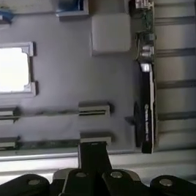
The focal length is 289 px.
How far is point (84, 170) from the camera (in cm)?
11.4
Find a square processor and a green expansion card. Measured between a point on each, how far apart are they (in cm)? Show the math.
Square processor: at (11, 69), depth ≈ 33.4 cm
Green expansion card: at (144, 91), depth ≈ 27.7 cm
Difference across the image ≈ 14.1 cm
Depth difference = 33.4 − 27.7 = 5.7 cm
Straight-line distance = √(difference across the image² + depth difference²) = √(14.1² + 5.7²) = 15.2 cm
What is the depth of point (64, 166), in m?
0.36
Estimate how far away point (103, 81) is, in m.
0.35
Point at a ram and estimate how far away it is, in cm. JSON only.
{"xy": [50, 142], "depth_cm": 34.7}
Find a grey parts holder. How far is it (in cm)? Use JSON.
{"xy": [57, 69], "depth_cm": 34.7}
